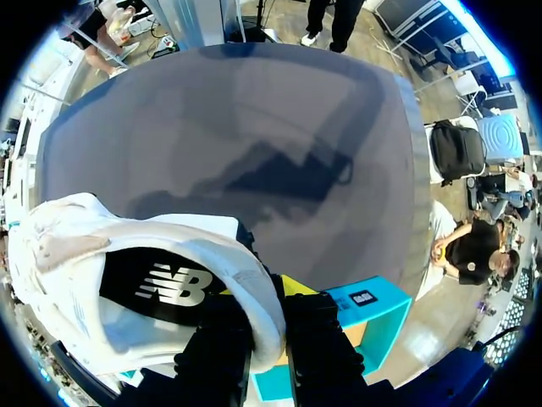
the depth at pixel (173, 78) (inches)? 12.1
What's the distance to pixel (180, 195) from the camera position (inches)? 13.3
is pixel (203, 90) closer than 30 in to the camera
(yes/no) Yes
How far away does pixel (296, 59) sit from the point where this was shot (inches)? 13.2
Depth reading at pixel (253, 138) (inches)? 13.5
Tell me how far into the scene pixel (381, 151) sits, measured from the camera. (in inches) 14.9
